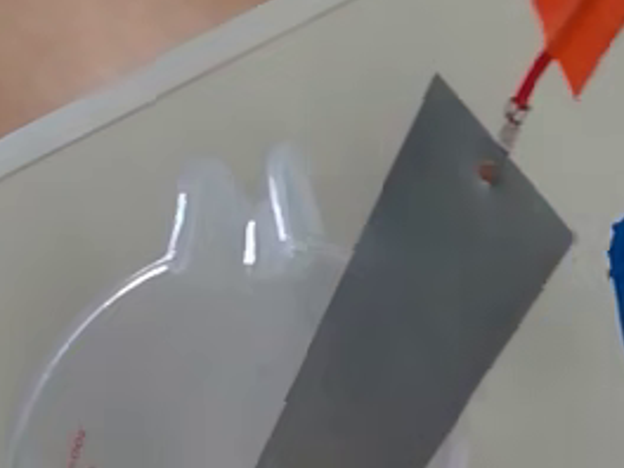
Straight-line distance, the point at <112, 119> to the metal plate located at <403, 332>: nineteen centimetres.
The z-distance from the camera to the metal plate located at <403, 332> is seventeen centimetres.
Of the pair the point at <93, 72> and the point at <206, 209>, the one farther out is the point at <93, 72>.
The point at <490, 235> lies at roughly fifteen centimetres from the camera.
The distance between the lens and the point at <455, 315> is sixteen centimetres.
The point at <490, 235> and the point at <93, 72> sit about fifty-five centimetres from each other.
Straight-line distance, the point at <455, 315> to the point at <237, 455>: twelve centimetres.
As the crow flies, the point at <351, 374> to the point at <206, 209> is five centimetres.
